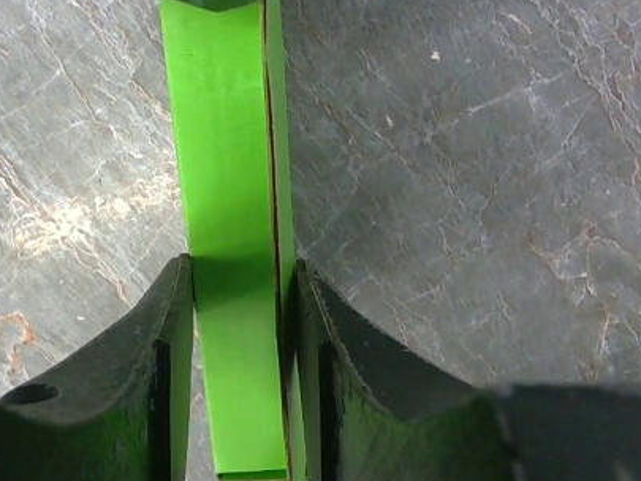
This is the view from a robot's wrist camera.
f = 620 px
Measured from the camera, the spot at pixel (407, 404) is 7 centimeters away.
The distance between the lens and the spot at pixel (314, 133) is 21 centimeters.
The spot at pixel (200, 412) appears at a camera distance of 25 centimeters.
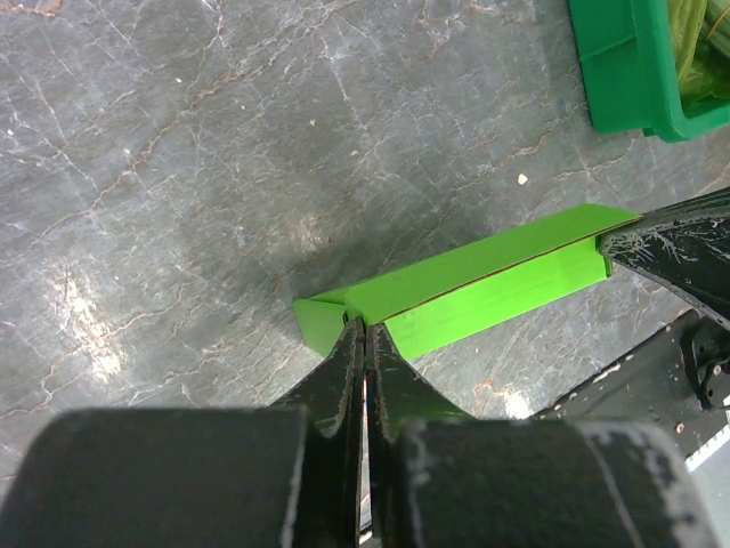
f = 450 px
Measured from the camera, the spot at pixel (616, 369) is 32 centimeters away.
The distance between the lens and the spot at pixel (487, 380) is 28 centimeters.
The spot at pixel (169, 88) appears at a camera distance of 20 centimeters.
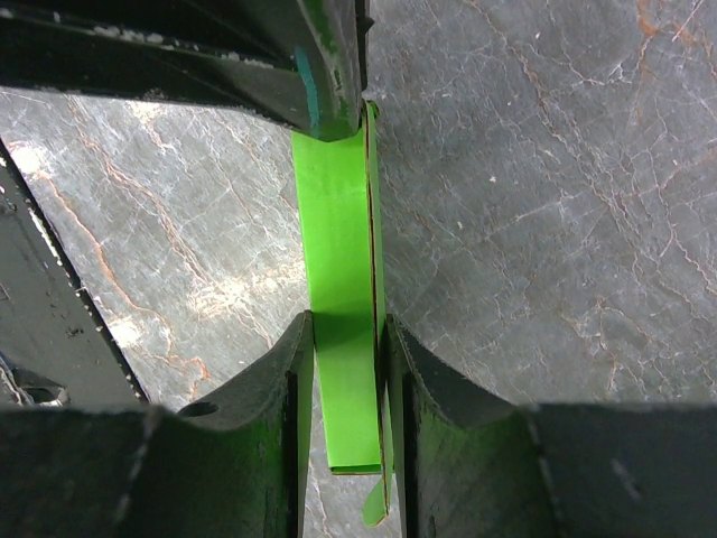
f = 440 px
Measured from the camera, the spot at pixel (529, 137) is 20 centimeters away.
The distance between the lens and the spot at pixel (217, 57) is 7 centimeters.
The spot at pixel (48, 364) appears at a camera distance of 25 centimeters.
